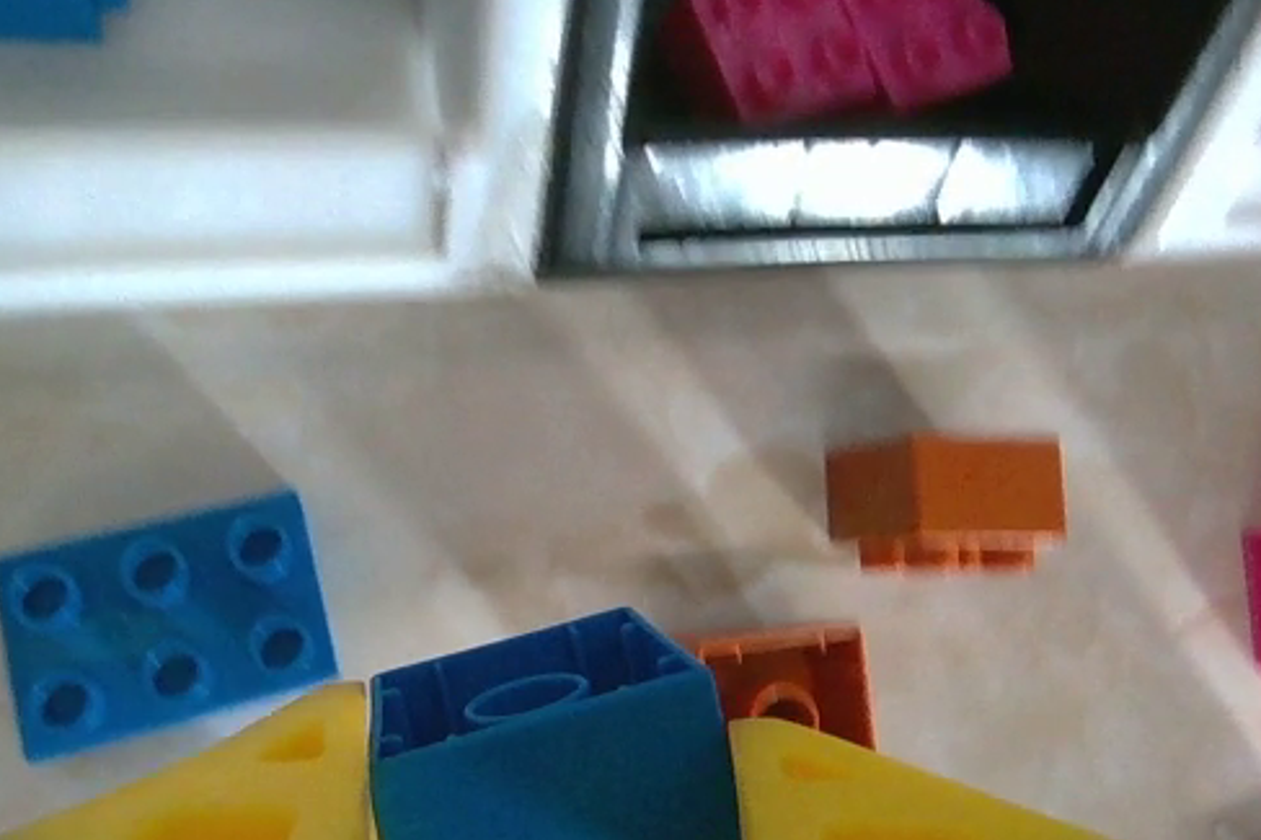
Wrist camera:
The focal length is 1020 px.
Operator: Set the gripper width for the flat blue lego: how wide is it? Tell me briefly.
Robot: Looks like 3.0 centimetres.
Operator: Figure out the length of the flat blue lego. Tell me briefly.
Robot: 4.7 centimetres.
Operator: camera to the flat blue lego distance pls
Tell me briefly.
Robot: About 15.7 centimetres from the camera.
